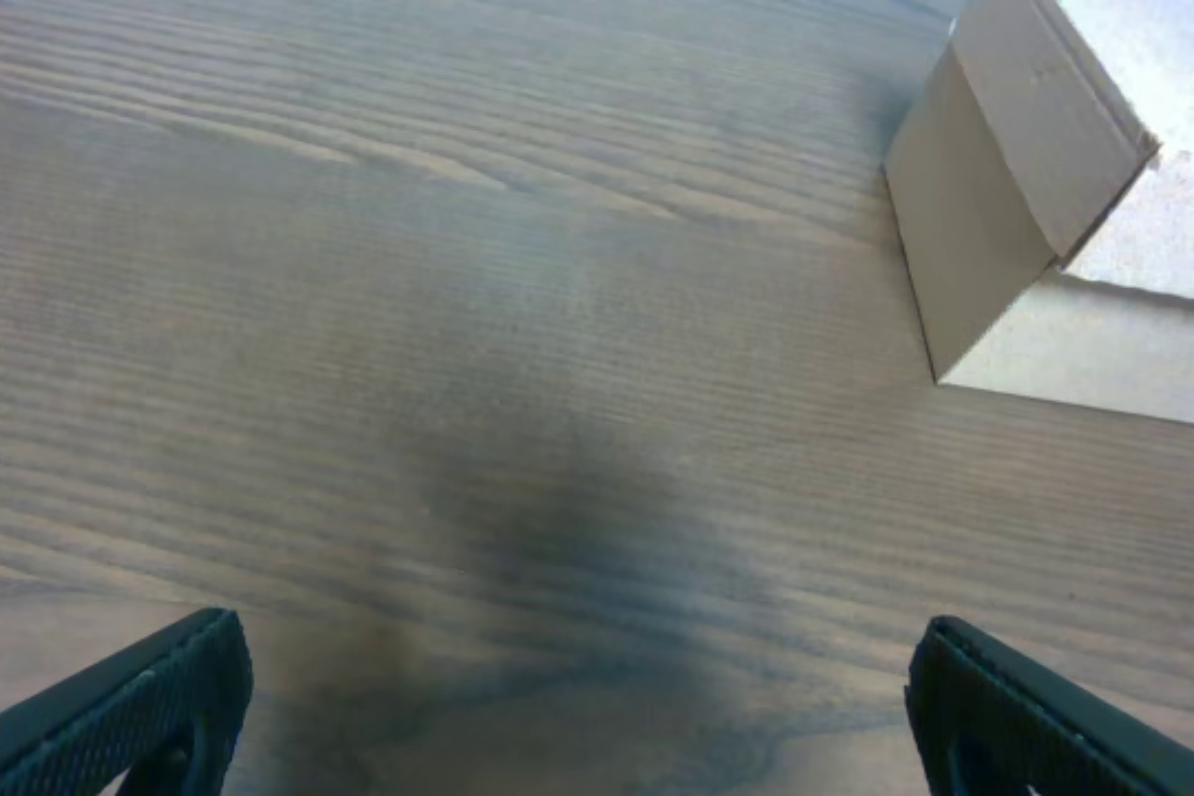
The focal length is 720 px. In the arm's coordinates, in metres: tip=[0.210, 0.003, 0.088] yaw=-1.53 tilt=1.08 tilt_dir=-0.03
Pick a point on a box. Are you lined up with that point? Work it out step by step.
Box: pixel (1084, 155)
Going straight down, the gripper lands at: (516, 768)
Offset right in the picture ~ 0.145 m
Offset up in the picture ~ 0.145 m
Picture right, in the arm's axes = (cos(yaw), sin(yaw)) = (cos(-1.53), sin(-1.53)) = (0.041, -0.999)
Picture up, in the arm's axes = (-sin(yaw), cos(yaw)) = (0.999, 0.041)
Move = offset right * picture right + offset up * picture up = 0.145 * (0.041, -0.999) + 0.145 * (0.999, 0.041) = (0.151, -0.139) m
Goal = tip + move = (0.210, 0.003) + (0.151, -0.139) = (0.361, -0.136) m
Distance to move = sqrt(0.151**2 + (-0.139)**2) = 0.205 m
Lined up (within 0.02 m)? 0.205 >= 0.02, so no
